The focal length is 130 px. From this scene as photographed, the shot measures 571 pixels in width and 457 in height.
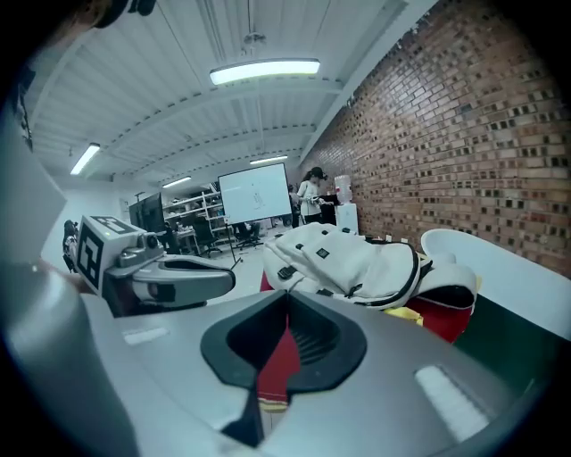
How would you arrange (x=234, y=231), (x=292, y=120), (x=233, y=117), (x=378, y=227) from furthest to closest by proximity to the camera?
(x=234, y=231), (x=292, y=120), (x=233, y=117), (x=378, y=227)

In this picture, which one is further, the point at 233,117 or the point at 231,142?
the point at 231,142

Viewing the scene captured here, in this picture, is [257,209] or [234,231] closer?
[257,209]

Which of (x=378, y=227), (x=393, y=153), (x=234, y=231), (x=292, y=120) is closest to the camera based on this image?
(x=393, y=153)

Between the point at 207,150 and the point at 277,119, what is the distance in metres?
1.90

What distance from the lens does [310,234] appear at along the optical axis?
1.630 feet

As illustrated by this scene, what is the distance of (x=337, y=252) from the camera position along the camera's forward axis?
38.9cm

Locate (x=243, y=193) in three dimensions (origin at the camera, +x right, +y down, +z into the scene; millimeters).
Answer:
(-811, -564, 2222)

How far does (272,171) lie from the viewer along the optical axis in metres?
2.18

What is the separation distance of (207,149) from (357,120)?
3.35m

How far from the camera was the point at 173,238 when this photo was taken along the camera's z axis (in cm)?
290.5

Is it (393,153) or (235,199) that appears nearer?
(393,153)

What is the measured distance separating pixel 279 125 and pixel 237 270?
11.131 ft

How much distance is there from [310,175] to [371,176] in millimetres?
919

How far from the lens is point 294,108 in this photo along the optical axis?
2220 millimetres

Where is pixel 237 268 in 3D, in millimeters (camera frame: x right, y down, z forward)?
(-1015, 833, 2451)

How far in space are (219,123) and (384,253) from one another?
3366mm

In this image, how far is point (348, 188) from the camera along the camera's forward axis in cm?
197.8

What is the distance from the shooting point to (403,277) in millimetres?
241

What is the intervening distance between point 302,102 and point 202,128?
2.11 m

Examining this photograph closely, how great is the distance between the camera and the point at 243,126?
2.54 metres

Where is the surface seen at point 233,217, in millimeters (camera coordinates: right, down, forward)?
(-1006, -148, 2276)

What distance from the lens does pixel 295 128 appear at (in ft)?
9.78
